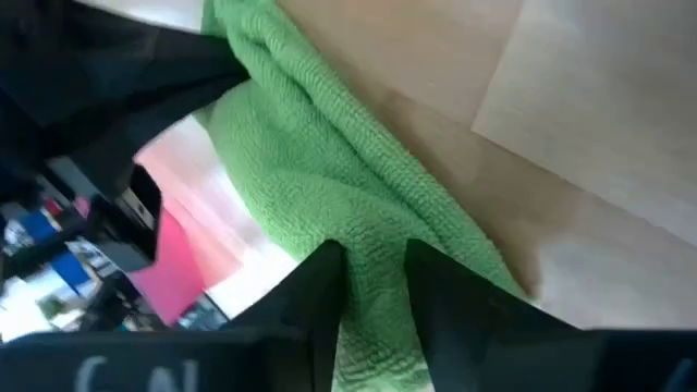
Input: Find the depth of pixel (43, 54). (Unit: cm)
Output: 12.7
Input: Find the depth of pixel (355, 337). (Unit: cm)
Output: 10.3
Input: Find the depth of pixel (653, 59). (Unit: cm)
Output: 7.2
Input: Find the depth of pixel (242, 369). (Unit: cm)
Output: 3.6
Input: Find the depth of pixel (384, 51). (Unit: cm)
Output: 11.5
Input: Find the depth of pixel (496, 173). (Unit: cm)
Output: 11.0
